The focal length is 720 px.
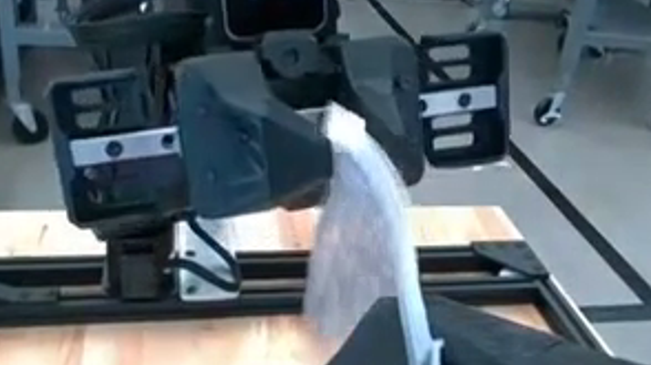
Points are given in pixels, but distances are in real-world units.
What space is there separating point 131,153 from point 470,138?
0.467ft

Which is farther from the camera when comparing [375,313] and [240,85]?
[240,85]

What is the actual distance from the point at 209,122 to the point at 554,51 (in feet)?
13.436

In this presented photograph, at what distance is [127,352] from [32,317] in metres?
0.087

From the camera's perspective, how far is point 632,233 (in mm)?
2320

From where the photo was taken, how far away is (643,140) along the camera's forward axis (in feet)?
9.956

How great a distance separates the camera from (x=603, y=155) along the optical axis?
285.8 centimetres

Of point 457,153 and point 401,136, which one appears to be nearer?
point 401,136

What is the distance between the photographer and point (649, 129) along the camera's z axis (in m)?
3.165

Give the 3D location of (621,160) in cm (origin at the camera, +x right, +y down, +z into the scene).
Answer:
(117.2, -8.7, 282.9)

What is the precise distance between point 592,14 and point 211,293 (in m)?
2.859

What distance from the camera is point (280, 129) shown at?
0.227 m

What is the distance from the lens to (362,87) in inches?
10.08

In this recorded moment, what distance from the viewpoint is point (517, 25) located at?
4478 millimetres

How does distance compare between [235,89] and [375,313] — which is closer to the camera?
[375,313]

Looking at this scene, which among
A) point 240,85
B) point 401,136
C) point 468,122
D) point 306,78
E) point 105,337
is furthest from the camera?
point 105,337

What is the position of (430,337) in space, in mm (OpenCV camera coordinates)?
(13, 19, 87)

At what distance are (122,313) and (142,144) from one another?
1.177 feet

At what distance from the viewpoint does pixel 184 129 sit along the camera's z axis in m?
0.255

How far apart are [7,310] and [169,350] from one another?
13.5cm

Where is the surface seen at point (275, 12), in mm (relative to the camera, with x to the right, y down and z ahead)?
(-21, -70, 300)

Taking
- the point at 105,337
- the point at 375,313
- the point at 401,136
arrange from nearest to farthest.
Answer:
the point at 375,313, the point at 401,136, the point at 105,337

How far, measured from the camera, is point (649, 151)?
2.944m
